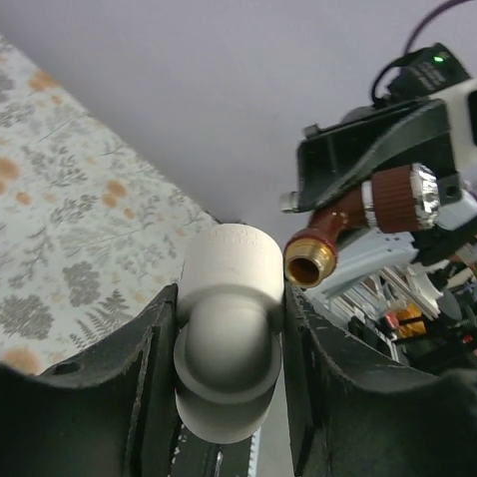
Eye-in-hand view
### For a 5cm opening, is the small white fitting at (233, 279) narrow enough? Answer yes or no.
Yes

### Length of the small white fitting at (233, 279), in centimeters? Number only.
7.0

